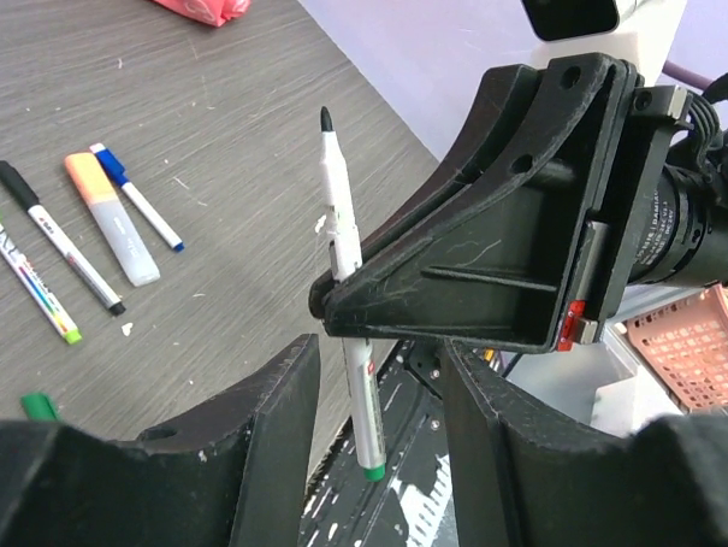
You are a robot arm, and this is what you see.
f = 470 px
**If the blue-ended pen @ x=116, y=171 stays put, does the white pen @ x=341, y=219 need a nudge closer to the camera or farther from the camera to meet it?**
farther

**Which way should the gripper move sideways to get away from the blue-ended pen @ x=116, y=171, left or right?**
right

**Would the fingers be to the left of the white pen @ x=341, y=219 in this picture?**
no

